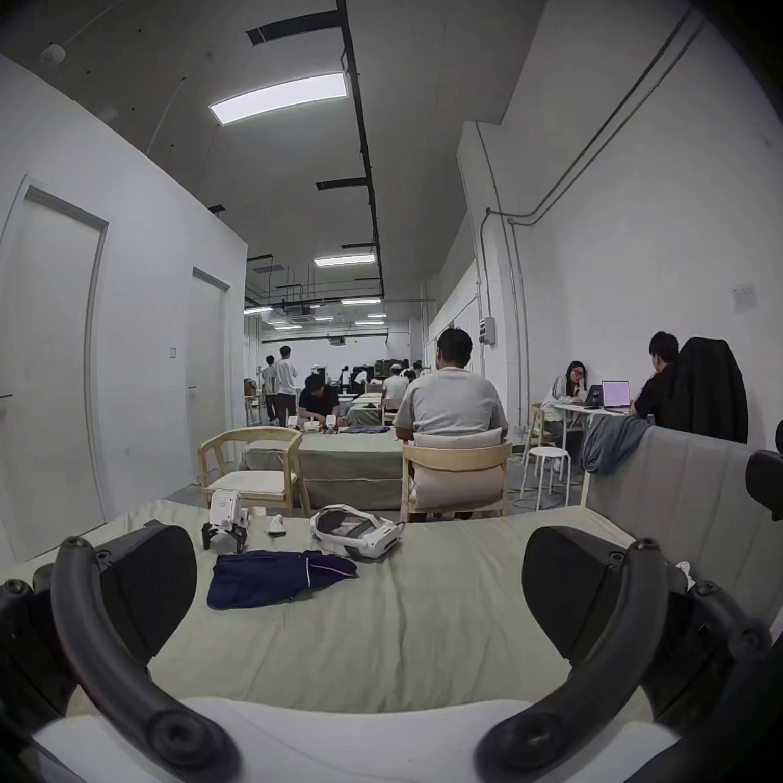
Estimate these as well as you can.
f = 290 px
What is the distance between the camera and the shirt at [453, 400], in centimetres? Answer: 130.5 centimetres
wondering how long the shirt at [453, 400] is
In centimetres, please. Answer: 49.0 centimetres
